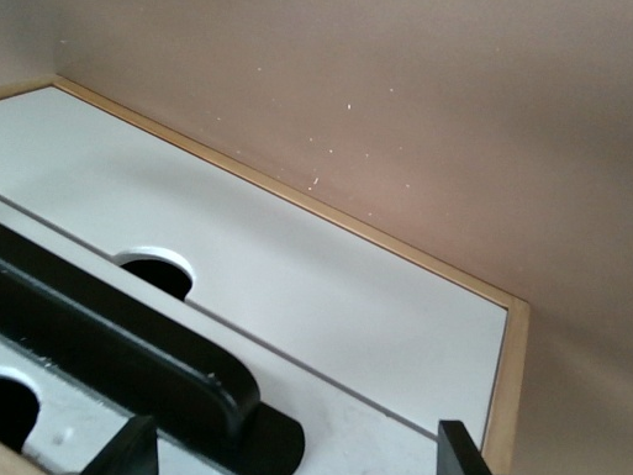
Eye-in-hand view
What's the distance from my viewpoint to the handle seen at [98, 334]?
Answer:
Roughly 0.16 m from the viewpoint.
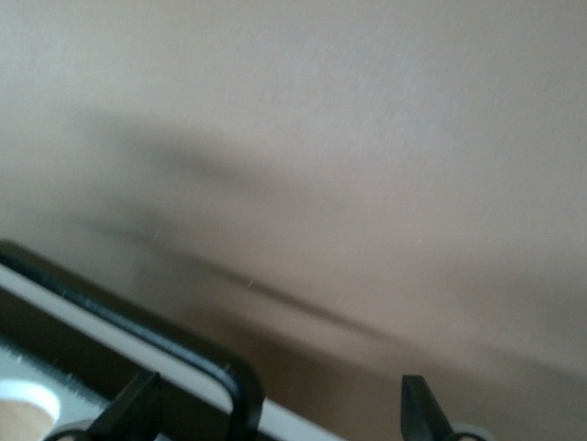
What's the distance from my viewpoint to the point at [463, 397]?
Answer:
Roughly 0.26 m from the viewpoint.
